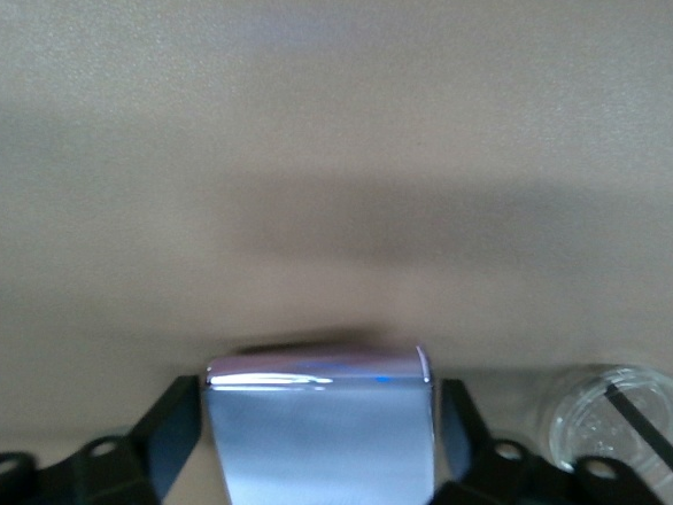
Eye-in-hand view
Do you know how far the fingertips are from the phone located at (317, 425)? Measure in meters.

The phone located at (317, 425) is 0.022 m away.

